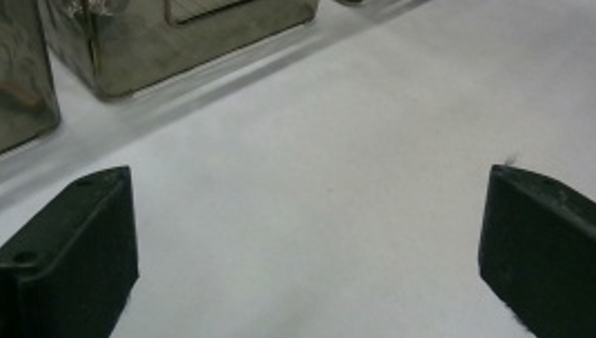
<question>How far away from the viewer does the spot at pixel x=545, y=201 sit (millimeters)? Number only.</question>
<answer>83</answer>
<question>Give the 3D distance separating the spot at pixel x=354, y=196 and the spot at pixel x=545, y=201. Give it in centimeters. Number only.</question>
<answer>13</answer>
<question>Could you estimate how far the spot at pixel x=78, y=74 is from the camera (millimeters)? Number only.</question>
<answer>224</answer>
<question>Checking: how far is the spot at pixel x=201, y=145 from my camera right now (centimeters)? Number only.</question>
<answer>22</answer>
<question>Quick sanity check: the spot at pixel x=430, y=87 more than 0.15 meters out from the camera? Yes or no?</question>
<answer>yes</answer>
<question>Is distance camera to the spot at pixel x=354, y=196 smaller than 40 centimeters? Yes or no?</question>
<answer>yes</answer>
